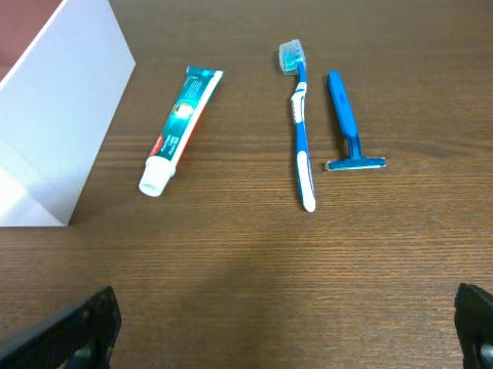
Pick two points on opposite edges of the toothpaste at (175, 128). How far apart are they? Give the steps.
Real span ≈ 2.2 cm
Endpoints: (165, 124), (189, 135)
Span in the image = √((189 - 165)² + (135 - 124)²) = 26 px
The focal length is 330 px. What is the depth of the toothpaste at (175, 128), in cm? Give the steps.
Distance = focal length × real span / span in the image = 330 × 2.2 / 26 = 27.9 cm
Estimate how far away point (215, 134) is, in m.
0.283
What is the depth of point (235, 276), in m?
0.210
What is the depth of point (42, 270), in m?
0.217
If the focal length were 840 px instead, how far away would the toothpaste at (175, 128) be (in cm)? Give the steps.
Distance = focal length × real span / span in the image = 840 × 2.2 / 26 = 71.1 cm
